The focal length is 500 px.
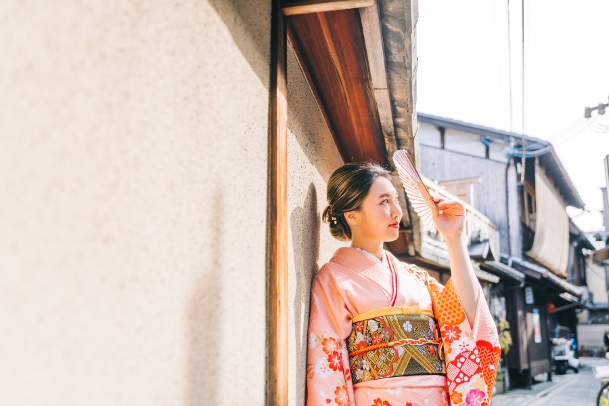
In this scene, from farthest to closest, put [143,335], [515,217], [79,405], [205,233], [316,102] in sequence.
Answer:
[515,217] > [316,102] > [205,233] > [143,335] > [79,405]

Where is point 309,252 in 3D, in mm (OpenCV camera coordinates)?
(29, 282, 2834)

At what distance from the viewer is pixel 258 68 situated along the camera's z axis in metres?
1.93

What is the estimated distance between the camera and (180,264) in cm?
124

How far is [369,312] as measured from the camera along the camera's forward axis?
267 centimetres

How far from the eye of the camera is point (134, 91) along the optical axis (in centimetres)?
106

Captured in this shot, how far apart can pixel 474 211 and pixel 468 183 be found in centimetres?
297

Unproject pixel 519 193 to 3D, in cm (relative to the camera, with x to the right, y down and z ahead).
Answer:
(712, -33, 1658)

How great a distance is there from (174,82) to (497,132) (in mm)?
16813

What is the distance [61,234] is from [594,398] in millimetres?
15250

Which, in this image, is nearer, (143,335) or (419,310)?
(143,335)

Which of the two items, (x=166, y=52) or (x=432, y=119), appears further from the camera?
(x=432, y=119)

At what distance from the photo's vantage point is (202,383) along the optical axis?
1.32 metres

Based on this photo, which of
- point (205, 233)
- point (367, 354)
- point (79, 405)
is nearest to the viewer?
point (79, 405)

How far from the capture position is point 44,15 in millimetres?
814

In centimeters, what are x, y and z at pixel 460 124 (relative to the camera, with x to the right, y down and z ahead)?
(541, -271, 1734)

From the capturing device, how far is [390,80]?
3.14 m

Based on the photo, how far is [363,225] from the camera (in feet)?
10.0

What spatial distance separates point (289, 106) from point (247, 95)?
713mm

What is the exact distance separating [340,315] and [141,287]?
5.58 ft

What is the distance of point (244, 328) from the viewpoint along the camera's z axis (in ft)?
5.38

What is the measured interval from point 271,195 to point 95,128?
3.57 ft

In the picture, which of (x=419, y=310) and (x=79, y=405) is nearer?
(x=79, y=405)
